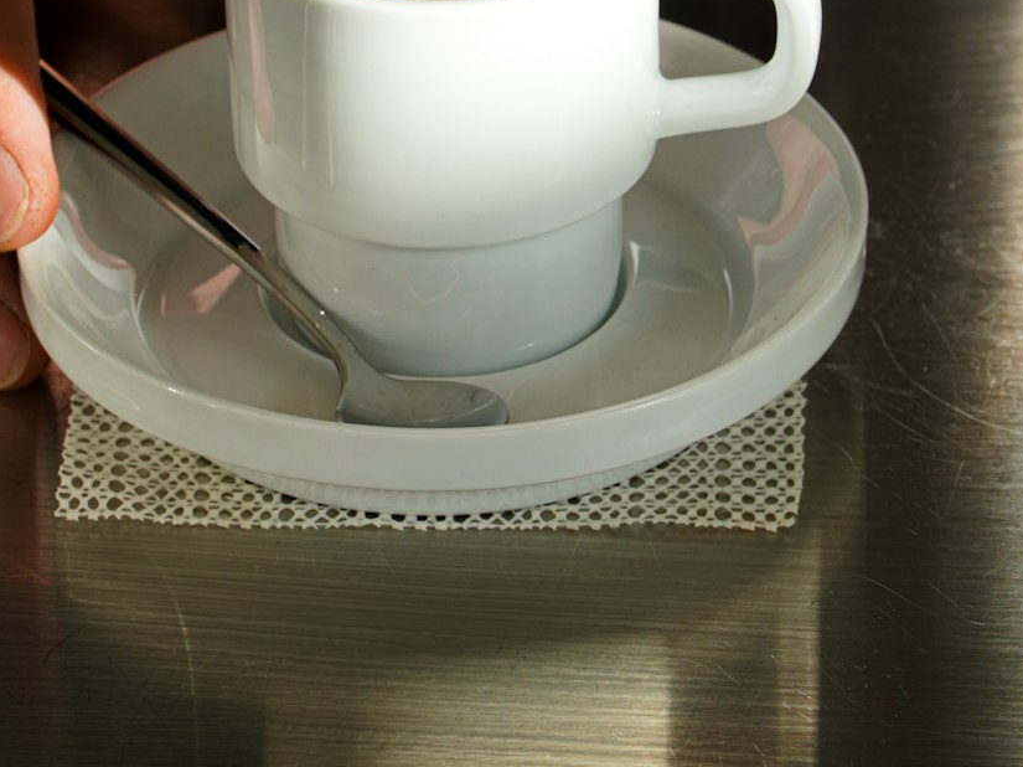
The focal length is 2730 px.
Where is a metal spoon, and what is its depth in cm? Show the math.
Pixel: (277, 286)
Edges: (42, 85), (451, 427)
Size in pixels = sqrt((451 - 42)**2 + (427 - 85)**2) = 533 px
Actual size ~ 8.7 cm
Depth = focal length * actual size / size in pixels = 2730 * 8.7 / 533 = 44.6 cm
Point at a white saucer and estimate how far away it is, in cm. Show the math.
Pixel: (571, 412)
Edges: (35, 315), (853, 300)
Size in pixels = sqrt((853 - 35)**2 + (315 - 300)**2) = 818 px
Actual size ~ 13.5 cm
Depth = focal length * actual size / size in pixels = 2730 * 13.5 / 818 = 45.1 cm
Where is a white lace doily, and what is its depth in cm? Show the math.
Pixel: (652, 497)
Edges: (61, 485), (802, 479)
Size in pixels = sqrt((802 - 61)**2 + (485 - 479)**2) = 741 px
Actual size ~ 11.8 cm
Depth = focal length * actual size / size in pixels = 2730 * 11.8 / 741 = 43.5 cm
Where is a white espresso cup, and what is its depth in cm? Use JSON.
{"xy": [474, 88], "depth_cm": 41.8}
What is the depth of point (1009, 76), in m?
0.557
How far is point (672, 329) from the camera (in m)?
0.456
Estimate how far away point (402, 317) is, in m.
0.441
